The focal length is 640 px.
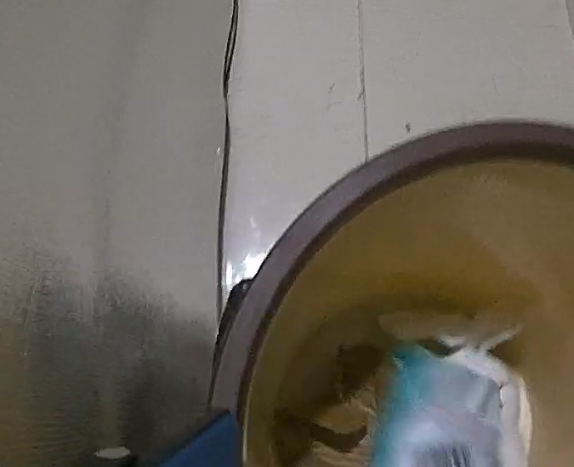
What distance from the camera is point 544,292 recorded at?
36.1 centimetres

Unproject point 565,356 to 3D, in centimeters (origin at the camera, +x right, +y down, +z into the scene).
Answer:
(18.1, 8.1, 38.2)

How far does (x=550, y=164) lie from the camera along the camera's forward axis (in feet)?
0.769

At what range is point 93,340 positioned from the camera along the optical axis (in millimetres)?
322

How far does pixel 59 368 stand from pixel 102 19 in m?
0.189

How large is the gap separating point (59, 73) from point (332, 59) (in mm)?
568

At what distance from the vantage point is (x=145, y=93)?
429 millimetres

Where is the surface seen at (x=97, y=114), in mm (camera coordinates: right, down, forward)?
(-107, -65, 336)

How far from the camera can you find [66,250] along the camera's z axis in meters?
0.294

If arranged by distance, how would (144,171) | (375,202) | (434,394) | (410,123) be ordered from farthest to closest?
(410,123)
(144,171)
(434,394)
(375,202)

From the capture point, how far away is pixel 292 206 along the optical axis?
29.85 inches

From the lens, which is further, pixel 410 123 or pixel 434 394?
pixel 410 123

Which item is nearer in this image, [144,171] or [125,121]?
[125,121]

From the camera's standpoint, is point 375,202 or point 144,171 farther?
point 144,171

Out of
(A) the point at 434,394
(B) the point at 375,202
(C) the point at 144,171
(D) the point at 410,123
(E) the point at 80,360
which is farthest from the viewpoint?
(D) the point at 410,123

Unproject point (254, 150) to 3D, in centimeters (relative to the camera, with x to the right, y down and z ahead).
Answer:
(-4.1, -10.0, 77.4)

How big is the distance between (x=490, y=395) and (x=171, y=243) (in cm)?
26.7

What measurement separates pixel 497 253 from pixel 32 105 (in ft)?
0.807

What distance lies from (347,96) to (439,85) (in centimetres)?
12.2

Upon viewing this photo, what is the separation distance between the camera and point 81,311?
30.8 cm

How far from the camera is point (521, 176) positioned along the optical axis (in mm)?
244

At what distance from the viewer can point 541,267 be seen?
333 millimetres

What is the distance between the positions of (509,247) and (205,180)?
37.5 cm
